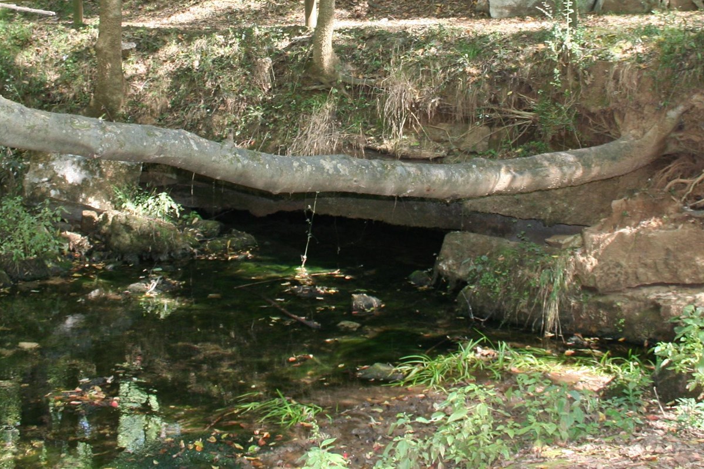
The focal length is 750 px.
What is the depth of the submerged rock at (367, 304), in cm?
707.4
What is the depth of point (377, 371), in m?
5.695
